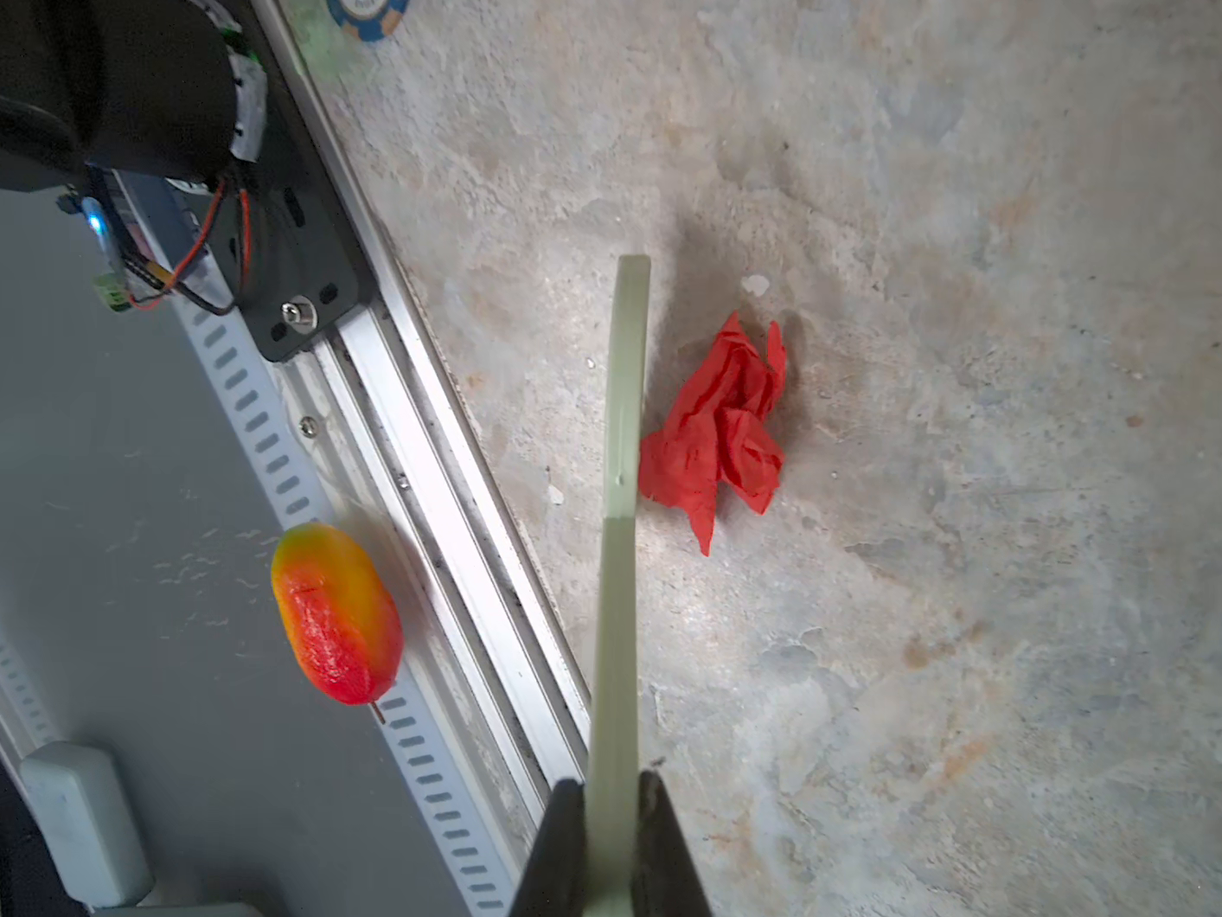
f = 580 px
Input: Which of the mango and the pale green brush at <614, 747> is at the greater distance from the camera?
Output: The mango
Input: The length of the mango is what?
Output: Roughly 8.0 cm
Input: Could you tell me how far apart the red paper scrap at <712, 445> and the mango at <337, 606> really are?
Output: Roughly 17.0 cm
